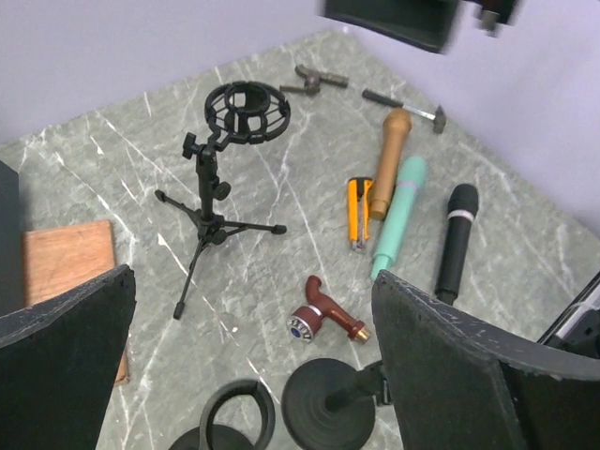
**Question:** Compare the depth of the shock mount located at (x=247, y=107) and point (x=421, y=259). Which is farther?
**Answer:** Point (x=421, y=259)

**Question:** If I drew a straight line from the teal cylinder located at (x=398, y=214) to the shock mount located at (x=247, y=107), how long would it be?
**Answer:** About 29.4 centimetres

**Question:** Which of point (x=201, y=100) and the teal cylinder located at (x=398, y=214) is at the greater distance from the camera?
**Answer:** Point (x=201, y=100)

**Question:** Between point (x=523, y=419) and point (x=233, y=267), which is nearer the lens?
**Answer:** Point (x=523, y=419)

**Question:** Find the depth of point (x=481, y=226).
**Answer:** About 67.8 centimetres

